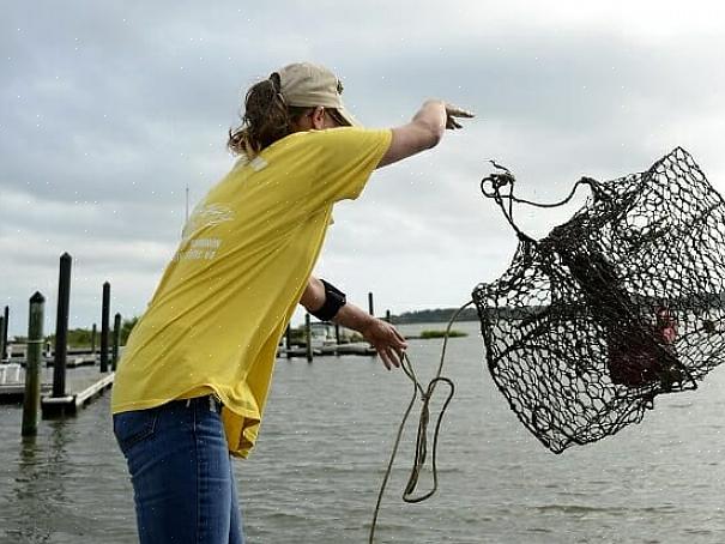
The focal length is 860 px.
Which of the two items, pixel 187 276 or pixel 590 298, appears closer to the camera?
pixel 187 276

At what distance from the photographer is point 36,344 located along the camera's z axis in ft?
56.1

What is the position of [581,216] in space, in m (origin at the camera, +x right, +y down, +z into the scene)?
(0.87, -0.22, 3.44)

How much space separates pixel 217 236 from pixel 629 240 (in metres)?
1.82

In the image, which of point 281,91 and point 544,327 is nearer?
point 281,91

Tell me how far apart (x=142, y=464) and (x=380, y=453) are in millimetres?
13247

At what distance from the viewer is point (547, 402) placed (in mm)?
3426

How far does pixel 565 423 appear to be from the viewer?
3.40m

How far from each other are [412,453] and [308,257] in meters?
13.0

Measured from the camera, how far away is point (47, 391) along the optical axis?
970 inches

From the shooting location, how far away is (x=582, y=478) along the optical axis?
12601 mm

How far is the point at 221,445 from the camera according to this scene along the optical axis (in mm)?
2350

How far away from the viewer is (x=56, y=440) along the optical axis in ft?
55.2

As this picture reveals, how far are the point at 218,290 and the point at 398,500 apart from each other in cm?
910

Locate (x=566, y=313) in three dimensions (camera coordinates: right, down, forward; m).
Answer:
(0.77, 0.16, 3.29)

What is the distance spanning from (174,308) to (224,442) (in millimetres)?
402

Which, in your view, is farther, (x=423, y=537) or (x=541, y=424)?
(x=423, y=537)

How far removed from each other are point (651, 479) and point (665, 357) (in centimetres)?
1034

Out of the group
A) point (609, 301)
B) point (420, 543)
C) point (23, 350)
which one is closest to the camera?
point (609, 301)

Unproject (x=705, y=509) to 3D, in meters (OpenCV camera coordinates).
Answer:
(4.25, 2.95, 10.82)

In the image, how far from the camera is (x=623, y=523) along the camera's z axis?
33.3 feet

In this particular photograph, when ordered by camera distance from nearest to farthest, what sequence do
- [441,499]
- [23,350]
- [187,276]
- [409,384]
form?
1. [187,276]
2. [441,499]
3. [409,384]
4. [23,350]

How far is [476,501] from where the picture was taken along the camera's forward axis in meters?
11.1
